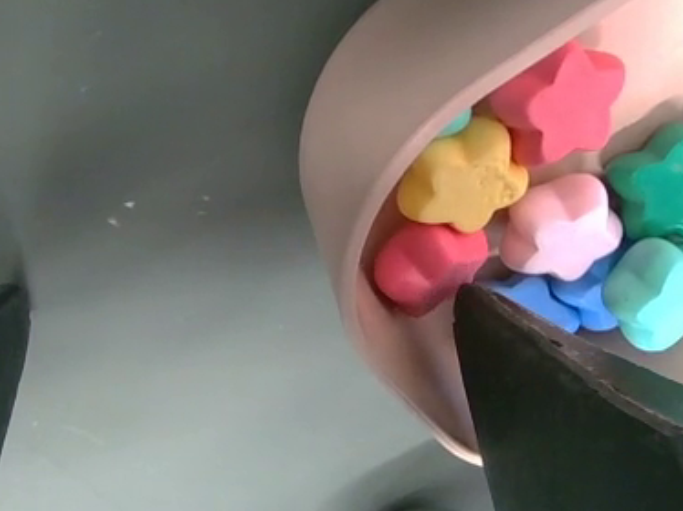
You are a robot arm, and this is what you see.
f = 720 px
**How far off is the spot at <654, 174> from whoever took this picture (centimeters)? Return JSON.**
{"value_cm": 14.5}

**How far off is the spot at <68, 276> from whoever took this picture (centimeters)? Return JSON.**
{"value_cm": 14.4}

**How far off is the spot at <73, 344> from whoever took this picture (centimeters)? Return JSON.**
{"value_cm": 15.7}

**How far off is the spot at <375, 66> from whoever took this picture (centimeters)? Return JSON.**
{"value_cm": 10.7}

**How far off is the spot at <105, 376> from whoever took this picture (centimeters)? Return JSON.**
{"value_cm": 16.6}

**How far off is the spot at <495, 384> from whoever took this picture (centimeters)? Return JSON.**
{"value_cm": 13.2}

